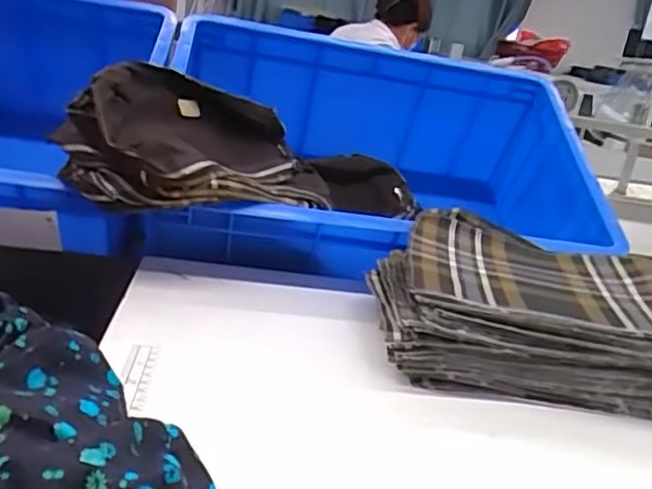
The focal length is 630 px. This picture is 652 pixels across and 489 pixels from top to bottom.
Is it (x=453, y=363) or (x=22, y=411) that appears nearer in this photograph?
(x=22, y=411)

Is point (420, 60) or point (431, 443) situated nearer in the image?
point (431, 443)

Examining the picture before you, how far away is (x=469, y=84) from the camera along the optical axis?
2.952 feet

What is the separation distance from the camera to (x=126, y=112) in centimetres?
60.0

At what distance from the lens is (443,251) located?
1.902 feet

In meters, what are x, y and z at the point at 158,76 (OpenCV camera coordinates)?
(-0.169, -0.169, 0.644)

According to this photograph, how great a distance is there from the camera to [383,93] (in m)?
0.908

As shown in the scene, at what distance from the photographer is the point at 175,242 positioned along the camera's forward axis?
0.637 metres

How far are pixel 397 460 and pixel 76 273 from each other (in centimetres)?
36.4

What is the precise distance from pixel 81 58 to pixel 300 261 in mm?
433

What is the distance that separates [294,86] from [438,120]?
220mm

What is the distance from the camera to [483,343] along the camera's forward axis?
0.502 m

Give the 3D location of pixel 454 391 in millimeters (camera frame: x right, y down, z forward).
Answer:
(104, 119, 507)

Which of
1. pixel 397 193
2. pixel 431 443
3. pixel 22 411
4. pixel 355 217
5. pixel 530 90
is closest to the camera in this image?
pixel 22 411

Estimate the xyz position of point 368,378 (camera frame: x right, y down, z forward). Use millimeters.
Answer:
(35, 109, 511)

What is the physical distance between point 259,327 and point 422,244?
16.8 cm

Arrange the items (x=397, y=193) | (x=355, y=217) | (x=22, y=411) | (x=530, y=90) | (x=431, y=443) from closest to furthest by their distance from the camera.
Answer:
(x=22, y=411) < (x=431, y=443) < (x=355, y=217) < (x=397, y=193) < (x=530, y=90)

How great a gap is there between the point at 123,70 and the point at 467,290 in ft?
1.226

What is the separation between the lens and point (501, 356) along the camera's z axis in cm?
50.8

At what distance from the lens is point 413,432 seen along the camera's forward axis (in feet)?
1.600

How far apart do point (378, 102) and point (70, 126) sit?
1.486ft

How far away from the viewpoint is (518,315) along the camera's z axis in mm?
506

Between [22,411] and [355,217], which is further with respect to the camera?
[355,217]
